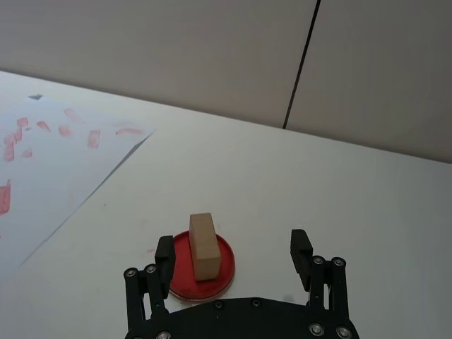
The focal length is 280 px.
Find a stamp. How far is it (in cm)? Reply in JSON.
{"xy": [203, 246], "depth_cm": 20.2}
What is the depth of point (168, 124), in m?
0.400
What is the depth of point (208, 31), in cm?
36.3
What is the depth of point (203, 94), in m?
0.422
